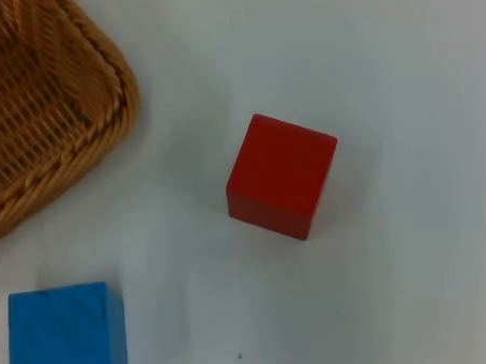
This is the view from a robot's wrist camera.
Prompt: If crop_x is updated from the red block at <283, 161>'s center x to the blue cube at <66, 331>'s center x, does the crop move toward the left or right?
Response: left

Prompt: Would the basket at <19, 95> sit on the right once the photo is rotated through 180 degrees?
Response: yes

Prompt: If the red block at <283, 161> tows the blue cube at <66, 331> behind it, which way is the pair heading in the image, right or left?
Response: right

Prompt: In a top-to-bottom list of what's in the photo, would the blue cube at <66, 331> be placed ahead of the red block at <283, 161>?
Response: no

